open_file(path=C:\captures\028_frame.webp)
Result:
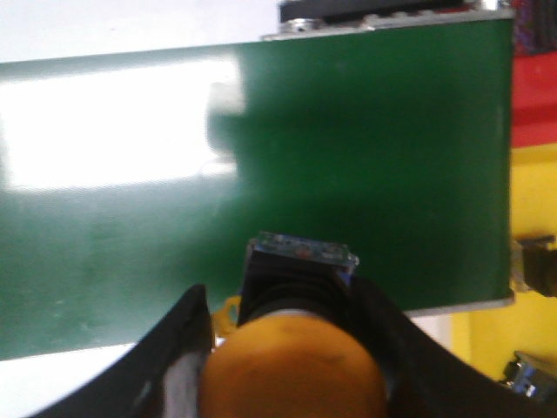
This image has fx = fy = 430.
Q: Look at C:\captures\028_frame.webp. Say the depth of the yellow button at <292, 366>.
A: It's about 7.7 cm away.
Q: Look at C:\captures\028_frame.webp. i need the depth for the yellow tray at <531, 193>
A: It's roughly 29.8 cm from the lens.
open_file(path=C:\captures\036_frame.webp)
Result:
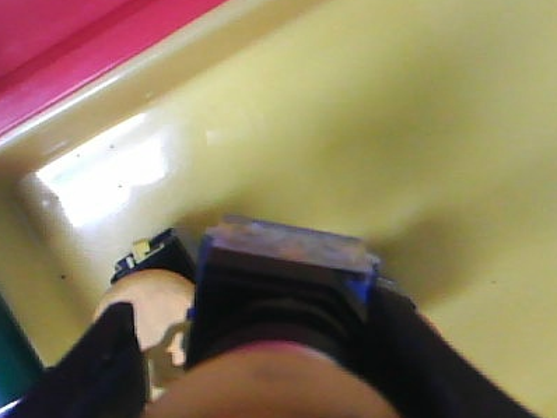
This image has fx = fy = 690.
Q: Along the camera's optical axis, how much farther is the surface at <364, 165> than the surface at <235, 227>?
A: About 16.3 cm further away.
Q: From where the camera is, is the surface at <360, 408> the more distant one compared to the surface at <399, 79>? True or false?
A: false
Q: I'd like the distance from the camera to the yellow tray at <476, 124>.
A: Roughly 29.5 cm from the viewpoint.
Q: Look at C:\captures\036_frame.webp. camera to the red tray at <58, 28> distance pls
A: Maybe 27.6 cm.
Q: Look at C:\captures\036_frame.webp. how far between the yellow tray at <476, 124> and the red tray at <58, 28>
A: The distance is about 17.9 cm.
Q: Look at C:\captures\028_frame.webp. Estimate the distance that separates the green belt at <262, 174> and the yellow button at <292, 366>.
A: 14.8 cm or so.
